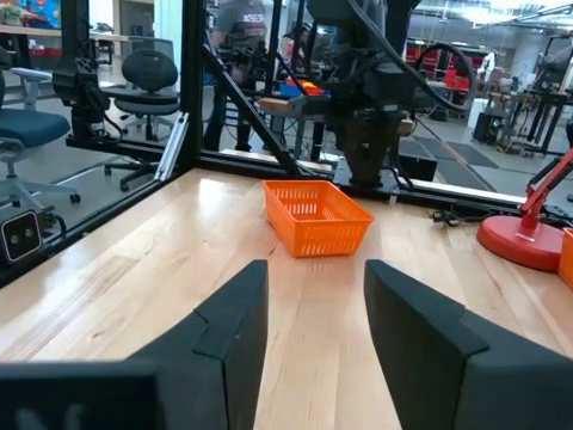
Query: what's the side-to-side gap from the fingers to the orange basket at 332,221
Use centimetres. Answer in a sentence.
Result: The off-center distance of the orange basket at 332,221 from the gripper centerline is 5cm right.
Query: What's the forward offset of the orange basket at 332,221 from the fingertips along the tool axis? Use centimetres. Answer in a sentence.
Result: The orange basket at 332,221 lies ahead of the gripper tips, along the gripper axis, by 35cm.
